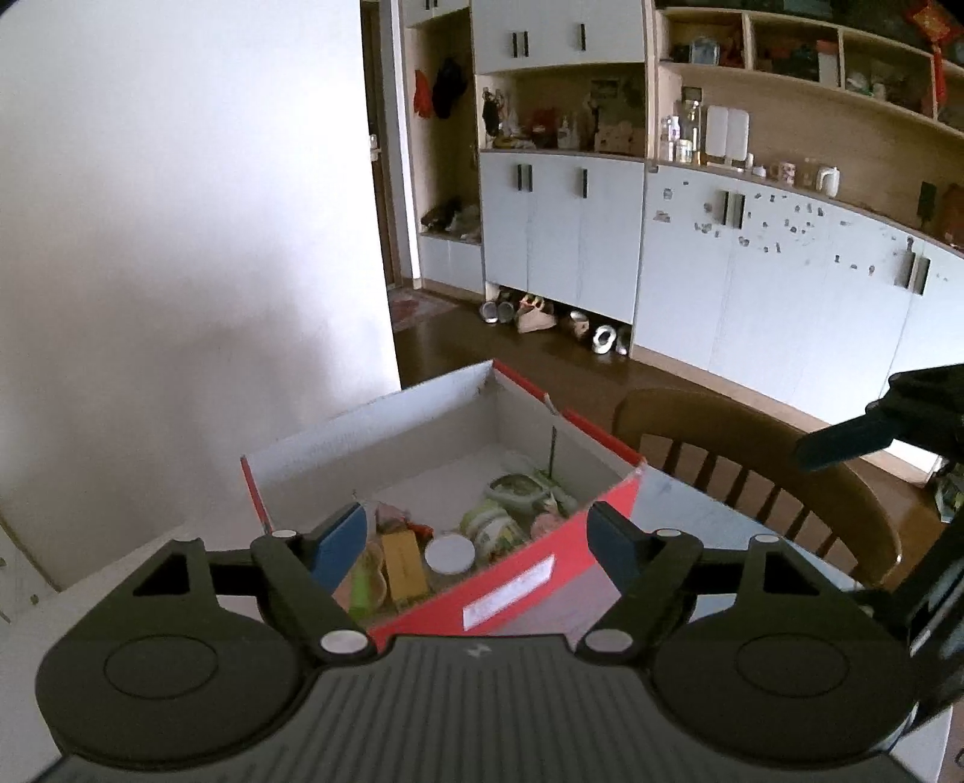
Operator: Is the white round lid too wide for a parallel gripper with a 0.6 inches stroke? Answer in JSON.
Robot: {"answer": true}
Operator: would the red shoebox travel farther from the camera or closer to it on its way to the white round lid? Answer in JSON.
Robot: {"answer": "closer"}
